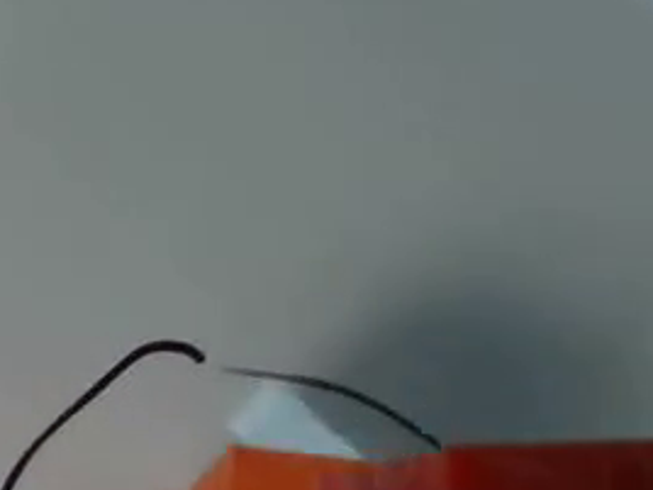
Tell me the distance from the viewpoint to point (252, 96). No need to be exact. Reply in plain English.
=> The estimated depth of point (252, 96) from the camera is 321 mm.
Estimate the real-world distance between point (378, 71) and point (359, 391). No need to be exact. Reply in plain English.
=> The distance separating point (378, 71) and point (359, 391) is roughly 72 mm.
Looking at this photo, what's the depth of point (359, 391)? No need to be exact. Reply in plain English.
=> The z-distance from the camera to point (359, 391) is 307 mm.
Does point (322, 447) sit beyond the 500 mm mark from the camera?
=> No
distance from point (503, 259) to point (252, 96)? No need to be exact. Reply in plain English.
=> Between point (503, 259) and point (252, 96), the distance is 64 mm.
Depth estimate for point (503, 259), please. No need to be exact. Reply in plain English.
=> By my estimate, point (503, 259) is 323 mm from the camera.
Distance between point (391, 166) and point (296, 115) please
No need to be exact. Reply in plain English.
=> Point (296, 115) lies at a distance from point (391, 166) of about 23 mm.
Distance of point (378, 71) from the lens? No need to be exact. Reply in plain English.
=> The camera sees point (378, 71) at a depth of 330 mm.
